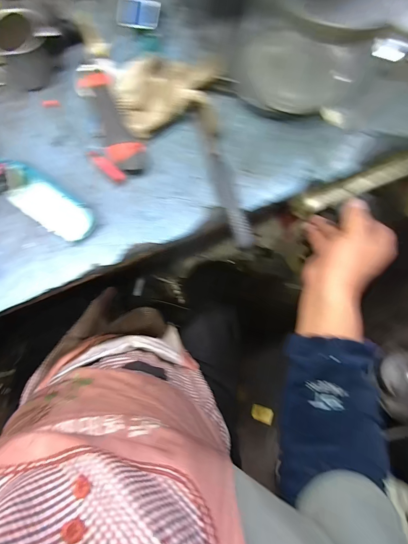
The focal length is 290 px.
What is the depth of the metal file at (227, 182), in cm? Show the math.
Edge pixels: (197, 101), (246, 249)
Actual size across the view ≈ 19.6 cm
Apparent size = √((246 − 197)² + (249 − 101)²) = 156 px
Depth = focal length × actual size ÷ apparent size = 290 × 19.6 ÷ 156 = 36.4 cm
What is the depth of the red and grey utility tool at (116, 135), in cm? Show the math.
Edge pixels: (84, 73), (138, 174)
Actual size across the view ≈ 15.0 cm
Apparent size = √((138 − 84)² + (174 − 73)²) = 115 px
Depth = focal length × actual size ÷ apparent size = 290 × 15.0 ÷ 115 = 37.8 cm
